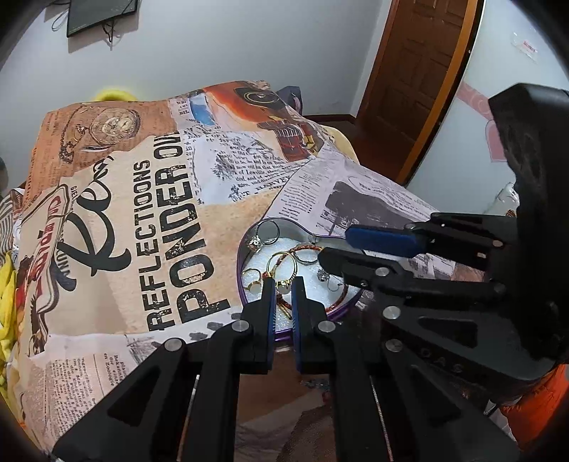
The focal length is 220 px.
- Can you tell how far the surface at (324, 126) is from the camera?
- 20.5 inches, roughly.
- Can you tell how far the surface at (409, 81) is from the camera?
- 50.2 inches, roughly.
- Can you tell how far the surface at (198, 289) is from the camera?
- 6.5 inches, roughly.
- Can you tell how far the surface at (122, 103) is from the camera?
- 15.7 inches, roughly.
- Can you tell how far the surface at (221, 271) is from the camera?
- 7.1 inches, roughly.
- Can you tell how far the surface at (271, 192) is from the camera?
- 9.7 inches, roughly.
